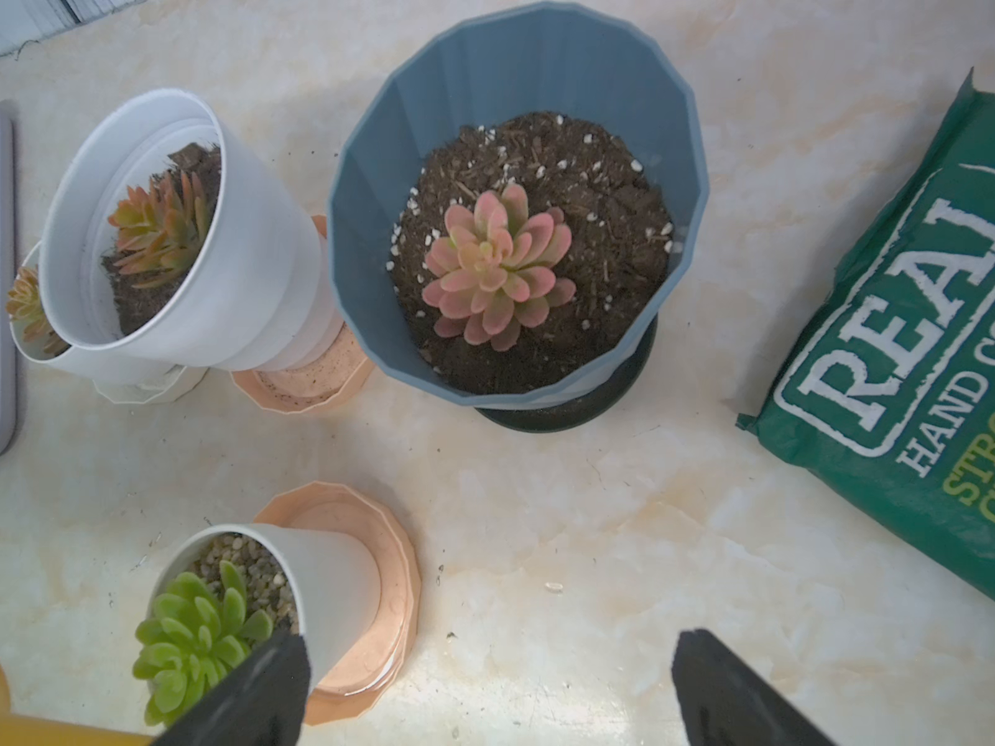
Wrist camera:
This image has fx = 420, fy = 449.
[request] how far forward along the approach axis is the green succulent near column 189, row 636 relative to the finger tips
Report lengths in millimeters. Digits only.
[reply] 49
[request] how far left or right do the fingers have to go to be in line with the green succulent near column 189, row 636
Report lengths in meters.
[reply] 0.126 to the left
